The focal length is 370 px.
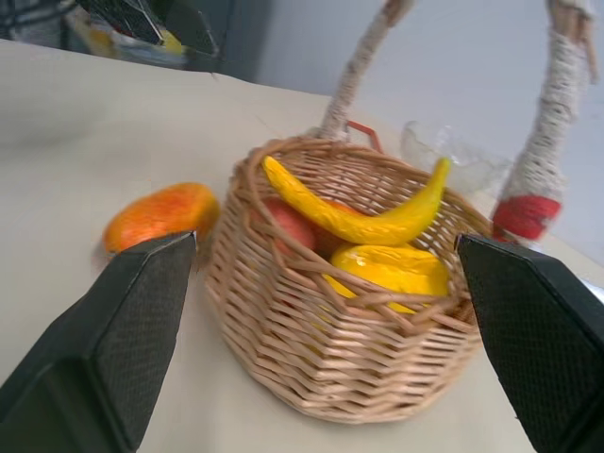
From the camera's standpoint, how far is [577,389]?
58 millimetres

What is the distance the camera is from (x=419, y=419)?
0.24 metres

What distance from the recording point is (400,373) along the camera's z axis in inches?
7.68

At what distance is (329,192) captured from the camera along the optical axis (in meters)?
0.34

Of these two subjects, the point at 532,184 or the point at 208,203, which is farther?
the point at 208,203

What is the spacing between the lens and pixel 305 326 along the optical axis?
0.619 feet

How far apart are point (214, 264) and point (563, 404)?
0.675 feet

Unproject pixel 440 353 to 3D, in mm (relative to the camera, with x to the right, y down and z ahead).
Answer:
(73, 66, 191)

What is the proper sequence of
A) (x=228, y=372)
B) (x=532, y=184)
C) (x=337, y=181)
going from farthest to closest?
(x=337, y=181) → (x=228, y=372) → (x=532, y=184)

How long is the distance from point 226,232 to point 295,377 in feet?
0.30

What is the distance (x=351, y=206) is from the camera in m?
0.35

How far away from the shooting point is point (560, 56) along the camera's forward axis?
16.2 cm

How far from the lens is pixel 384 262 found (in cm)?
28.8

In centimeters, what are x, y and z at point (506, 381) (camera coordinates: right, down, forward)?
(4.3, 3.2, 7.6)

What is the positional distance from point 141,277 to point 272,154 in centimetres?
22.1

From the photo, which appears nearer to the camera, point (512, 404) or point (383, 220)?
point (512, 404)

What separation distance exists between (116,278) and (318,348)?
0.14 m

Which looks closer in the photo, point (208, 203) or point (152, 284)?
point (152, 284)

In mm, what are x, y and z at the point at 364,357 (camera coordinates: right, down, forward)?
(34, 67, 189)

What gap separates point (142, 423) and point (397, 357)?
0.470 ft

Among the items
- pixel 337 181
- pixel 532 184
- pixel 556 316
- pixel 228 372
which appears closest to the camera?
pixel 556 316

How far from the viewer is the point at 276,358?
0.680ft
